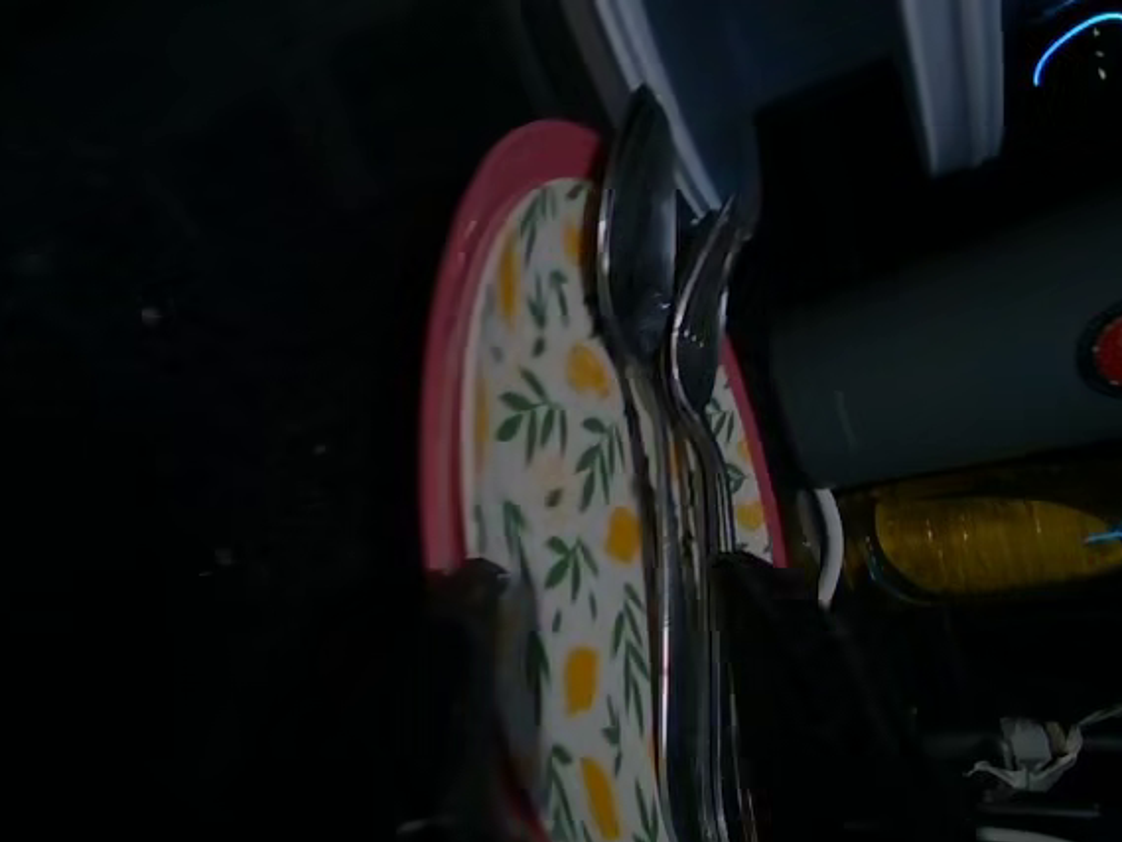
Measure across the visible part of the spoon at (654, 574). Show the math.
Real span ≈ 17.1 cm
Endpoints: (629, 102), (669, 838)
Apparent span = √((669 - 629)² + (838 - 102)²) = 737 px
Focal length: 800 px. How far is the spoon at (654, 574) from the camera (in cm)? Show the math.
Distance from the camera = focal length × real span / apparent span = 800 × 17.1 / 737 = 18.6 cm
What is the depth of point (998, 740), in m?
0.578
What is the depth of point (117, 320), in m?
0.100
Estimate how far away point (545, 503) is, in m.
0.165
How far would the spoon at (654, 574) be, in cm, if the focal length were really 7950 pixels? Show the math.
Distance from the camera = focal length × real span / apparent span = 7950 × 17.1 / 737 = 184.5 cm
